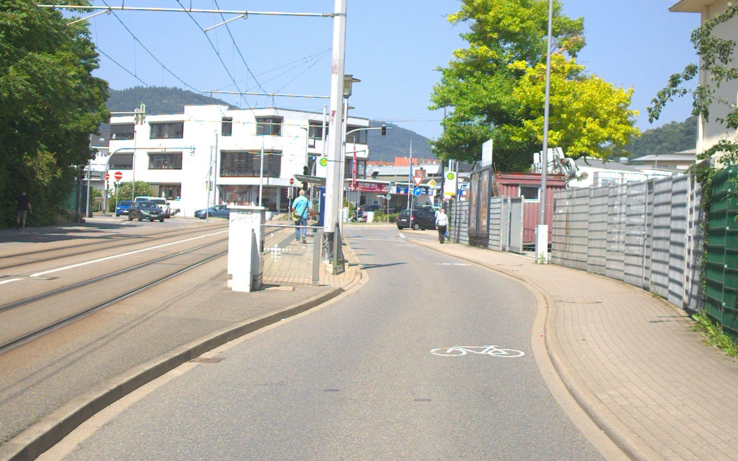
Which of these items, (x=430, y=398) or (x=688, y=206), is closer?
(x=430, y=398)

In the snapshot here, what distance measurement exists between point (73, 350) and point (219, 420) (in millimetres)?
3441

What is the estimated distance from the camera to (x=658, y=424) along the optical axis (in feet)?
32.2

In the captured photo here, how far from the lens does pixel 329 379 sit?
12559mm

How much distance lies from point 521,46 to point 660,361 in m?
61.8

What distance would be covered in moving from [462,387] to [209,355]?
3.30 m

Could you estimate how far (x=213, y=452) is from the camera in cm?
864

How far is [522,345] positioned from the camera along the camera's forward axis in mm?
15812

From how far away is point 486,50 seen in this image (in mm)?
72095

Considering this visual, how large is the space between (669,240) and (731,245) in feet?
31.3

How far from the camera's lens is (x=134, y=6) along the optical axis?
33.1 m

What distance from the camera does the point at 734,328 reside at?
15.1 m

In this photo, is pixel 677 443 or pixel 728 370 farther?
pixel 728 370

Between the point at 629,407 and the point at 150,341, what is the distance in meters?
5.44

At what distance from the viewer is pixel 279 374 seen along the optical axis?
12.9 meters

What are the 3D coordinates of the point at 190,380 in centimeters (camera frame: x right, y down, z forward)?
(-153, 129, 1226)

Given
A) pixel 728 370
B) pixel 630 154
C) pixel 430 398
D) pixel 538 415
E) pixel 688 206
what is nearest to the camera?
pixel 538 415

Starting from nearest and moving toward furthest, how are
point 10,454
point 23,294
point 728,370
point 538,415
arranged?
point 10,454 → point 538,415 → point 728,370 → point 23,294

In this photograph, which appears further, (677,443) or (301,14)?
(301,14)

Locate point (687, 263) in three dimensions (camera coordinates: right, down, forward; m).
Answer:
(5.08, 0.53, 22.72)

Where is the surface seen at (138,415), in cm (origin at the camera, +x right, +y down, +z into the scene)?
(-163, 131, 1009)

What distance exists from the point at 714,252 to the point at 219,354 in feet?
24.0

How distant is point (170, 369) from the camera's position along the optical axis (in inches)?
490
